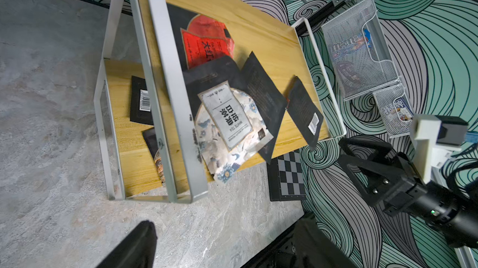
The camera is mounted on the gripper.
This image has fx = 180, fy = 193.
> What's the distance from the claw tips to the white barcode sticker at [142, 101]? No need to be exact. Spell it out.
ten inches
